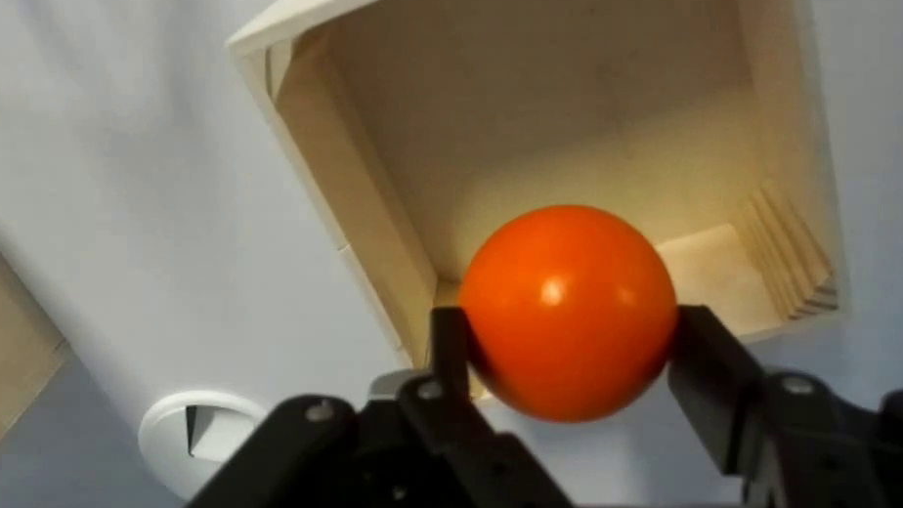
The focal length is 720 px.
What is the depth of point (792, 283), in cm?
20.8
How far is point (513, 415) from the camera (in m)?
0.315
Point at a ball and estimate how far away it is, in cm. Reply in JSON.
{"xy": [566, 311], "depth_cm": 15.1}
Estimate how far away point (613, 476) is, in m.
0.330
